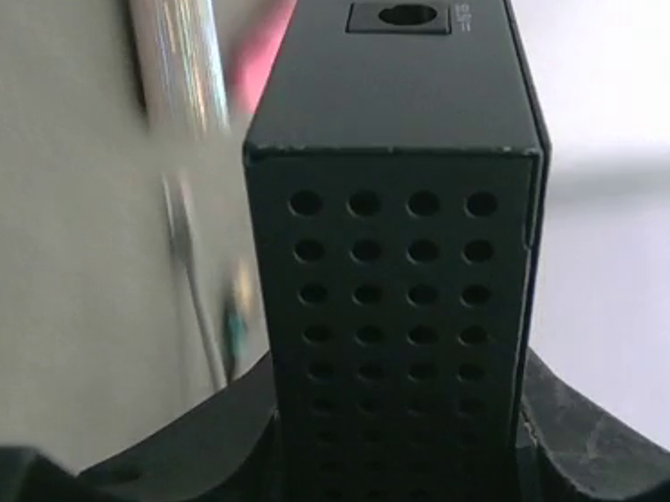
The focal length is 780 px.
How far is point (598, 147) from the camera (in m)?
1.039
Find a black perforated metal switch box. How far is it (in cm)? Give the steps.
Position in the image: (396, 143)
Edges: (256, 247), (536, 244)
Size in the image = √((536 - 256)² + (247 - 244)²) = 280 px
Real size ≈ 2.5 cm
Distance from the camera = focal length · real size / size in the image = 780 · 2.5 / 280 = 7.0 cm
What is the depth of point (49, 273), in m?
0.296
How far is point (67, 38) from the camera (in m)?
0.329
